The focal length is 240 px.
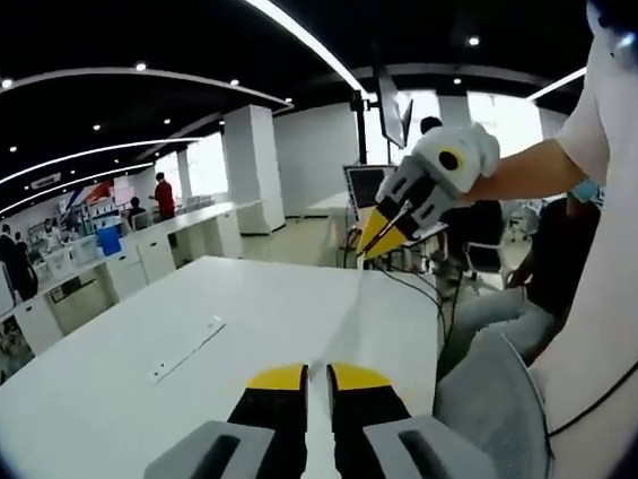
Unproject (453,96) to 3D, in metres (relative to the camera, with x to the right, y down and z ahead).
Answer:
(2.508, -2.706, 3.348)

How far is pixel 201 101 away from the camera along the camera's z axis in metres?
3.453

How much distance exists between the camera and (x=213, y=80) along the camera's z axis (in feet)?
8.466

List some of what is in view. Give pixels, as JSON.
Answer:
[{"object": "white counter", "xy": [116, 375]}]

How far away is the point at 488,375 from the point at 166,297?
1.046 meters

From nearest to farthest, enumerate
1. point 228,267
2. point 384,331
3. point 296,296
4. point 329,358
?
point 329,358
point 384,331
point 296,296
point 228,267

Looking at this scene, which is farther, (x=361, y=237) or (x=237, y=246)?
(x=237, y=246)

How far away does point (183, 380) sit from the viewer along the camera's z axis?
41.5 cm

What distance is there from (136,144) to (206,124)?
178.1 cm

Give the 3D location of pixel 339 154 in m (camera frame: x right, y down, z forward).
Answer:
(0.416, -1.740, 4.642)

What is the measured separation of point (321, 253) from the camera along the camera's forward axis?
3239mm

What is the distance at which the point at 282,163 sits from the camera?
5.186 m

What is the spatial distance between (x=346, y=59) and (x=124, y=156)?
19.962 feet

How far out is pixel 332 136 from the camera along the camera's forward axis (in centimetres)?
460.1

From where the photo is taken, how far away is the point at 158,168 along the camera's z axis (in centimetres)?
560.0

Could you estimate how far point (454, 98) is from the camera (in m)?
3.358

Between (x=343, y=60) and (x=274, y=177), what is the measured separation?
2.689 metres
